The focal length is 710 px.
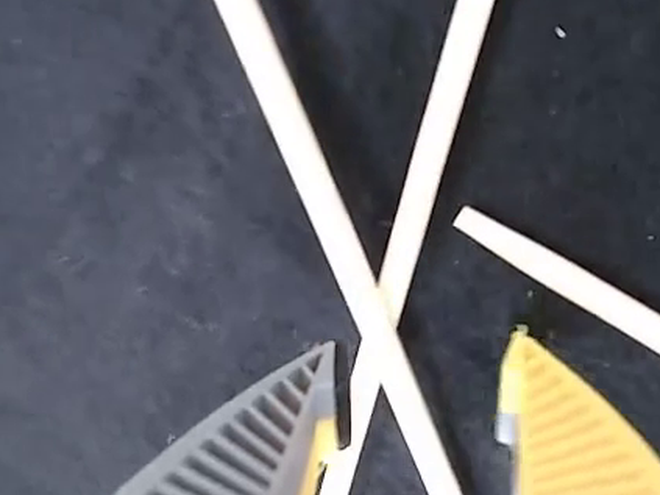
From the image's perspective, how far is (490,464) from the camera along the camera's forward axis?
0.137 m

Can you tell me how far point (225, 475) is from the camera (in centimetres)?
9.4

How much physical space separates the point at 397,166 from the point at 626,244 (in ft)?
0.139

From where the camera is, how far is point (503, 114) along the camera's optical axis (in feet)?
0.397

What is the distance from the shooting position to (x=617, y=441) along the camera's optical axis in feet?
0.312

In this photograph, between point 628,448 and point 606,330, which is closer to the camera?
point 628,448

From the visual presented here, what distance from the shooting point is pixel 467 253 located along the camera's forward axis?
0.422 feet

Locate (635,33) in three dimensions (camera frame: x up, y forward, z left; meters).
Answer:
(0.034, 0.112, -0.049)

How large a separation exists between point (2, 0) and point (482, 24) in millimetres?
95

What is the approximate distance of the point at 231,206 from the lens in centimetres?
14.1

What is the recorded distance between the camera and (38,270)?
0.522 feet

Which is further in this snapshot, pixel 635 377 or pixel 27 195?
pixel 27 195

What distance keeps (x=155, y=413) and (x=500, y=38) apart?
0.347 feet

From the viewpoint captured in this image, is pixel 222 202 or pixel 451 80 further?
pixel 222 202

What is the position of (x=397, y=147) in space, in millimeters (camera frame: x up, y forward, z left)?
(18, 128, -12)

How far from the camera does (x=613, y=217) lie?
0.119 m

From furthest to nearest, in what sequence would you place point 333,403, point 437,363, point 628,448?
point 437,363
point 333,403
point 628,448

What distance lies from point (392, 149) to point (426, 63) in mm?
16

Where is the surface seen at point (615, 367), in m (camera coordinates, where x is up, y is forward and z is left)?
(-0.022, 0.125, -0.052)

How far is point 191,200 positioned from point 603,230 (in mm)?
79

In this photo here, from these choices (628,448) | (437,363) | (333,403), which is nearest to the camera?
(628,448)

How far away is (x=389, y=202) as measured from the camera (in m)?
0.131

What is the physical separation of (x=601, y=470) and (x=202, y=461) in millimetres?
53
